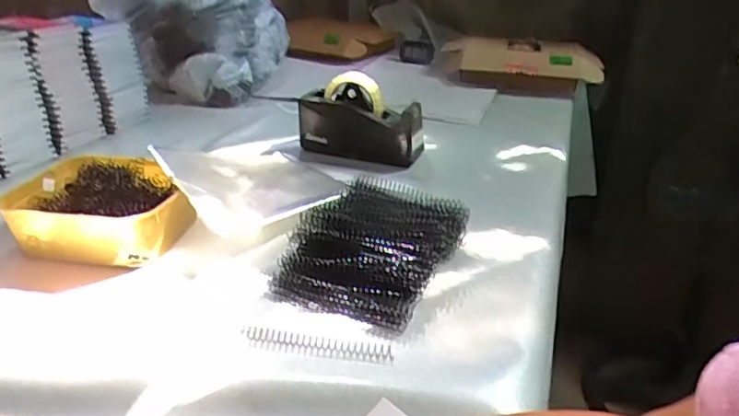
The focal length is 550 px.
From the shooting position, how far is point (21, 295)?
0.601m

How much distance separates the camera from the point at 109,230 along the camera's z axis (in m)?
0.617

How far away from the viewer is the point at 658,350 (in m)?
1.724

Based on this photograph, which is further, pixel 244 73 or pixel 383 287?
pixel 244 73

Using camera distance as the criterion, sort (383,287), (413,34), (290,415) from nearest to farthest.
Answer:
(290,415) → (383,287) → (413,34)

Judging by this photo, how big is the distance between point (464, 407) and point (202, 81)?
0.963 metres

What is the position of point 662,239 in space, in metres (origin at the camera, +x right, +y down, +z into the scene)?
(0.874, 0.095, 1.631)

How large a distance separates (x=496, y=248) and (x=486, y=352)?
7.56 inches

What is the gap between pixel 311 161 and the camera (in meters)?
0.926

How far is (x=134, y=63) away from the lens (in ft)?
3.466

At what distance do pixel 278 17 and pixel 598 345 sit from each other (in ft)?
4.499

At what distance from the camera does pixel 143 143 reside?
1.082m

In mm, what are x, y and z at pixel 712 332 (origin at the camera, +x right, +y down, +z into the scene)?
(1078, 392, 1716)

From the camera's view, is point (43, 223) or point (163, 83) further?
point (163, 83)

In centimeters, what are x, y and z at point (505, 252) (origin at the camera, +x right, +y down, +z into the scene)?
(16.6, 5.4, 66.6)

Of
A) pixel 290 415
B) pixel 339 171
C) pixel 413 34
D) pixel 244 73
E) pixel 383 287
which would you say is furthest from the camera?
pixel 413 34

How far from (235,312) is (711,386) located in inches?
17.43

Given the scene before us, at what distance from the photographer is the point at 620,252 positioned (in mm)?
1679

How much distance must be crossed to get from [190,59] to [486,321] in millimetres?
932

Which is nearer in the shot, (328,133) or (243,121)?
(328,133)

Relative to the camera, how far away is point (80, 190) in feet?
2.174

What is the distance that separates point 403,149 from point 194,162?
1.150 feet

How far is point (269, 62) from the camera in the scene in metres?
1.302
